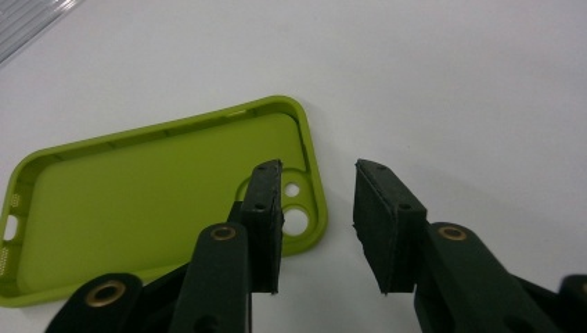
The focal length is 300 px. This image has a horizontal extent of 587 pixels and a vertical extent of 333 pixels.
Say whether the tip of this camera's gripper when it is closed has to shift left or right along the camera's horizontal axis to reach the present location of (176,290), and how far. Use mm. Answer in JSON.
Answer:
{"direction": "left", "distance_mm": 34}

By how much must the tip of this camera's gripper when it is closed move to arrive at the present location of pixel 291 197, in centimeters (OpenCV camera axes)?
(-1.0, 0.8, 2.9)

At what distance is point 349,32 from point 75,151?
16.7cm

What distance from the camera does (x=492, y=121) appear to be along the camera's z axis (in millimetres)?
144

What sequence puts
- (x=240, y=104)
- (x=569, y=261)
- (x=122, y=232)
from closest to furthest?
(x=569, y=261)
(x=122, y=232)
(x=240, y=104)

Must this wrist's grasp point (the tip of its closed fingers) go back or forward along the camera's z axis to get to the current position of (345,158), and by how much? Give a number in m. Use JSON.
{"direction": "forward", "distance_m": 0.035}

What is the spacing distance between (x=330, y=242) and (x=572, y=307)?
0.09 metres

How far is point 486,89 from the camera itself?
0.497 feet

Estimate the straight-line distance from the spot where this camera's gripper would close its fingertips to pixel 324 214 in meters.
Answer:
0.03

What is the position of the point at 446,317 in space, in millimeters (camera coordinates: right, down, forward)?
(32, 31, 62)

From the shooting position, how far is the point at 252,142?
154 millimetres

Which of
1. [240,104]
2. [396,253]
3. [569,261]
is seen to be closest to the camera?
[396,253]

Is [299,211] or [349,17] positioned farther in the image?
[349,17]

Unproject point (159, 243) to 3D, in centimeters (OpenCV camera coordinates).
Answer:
(-6.2, 3.6, 14.0)

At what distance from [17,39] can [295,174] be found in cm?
22.5

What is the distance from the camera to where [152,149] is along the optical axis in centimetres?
16.0

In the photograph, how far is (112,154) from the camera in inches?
6.37

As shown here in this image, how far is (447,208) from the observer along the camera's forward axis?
13.2cm

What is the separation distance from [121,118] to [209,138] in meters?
0.06

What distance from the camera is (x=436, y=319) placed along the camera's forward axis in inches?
2.48

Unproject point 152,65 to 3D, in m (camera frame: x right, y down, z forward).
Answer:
(-0.088, -0.063, 0.188)

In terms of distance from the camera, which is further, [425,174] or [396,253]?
[425,174]

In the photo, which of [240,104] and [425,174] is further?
[240,104]

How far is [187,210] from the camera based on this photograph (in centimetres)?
14.5

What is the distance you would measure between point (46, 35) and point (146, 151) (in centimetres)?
14.1

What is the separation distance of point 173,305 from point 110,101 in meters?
0.16

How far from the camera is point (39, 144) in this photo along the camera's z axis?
0.578 ft
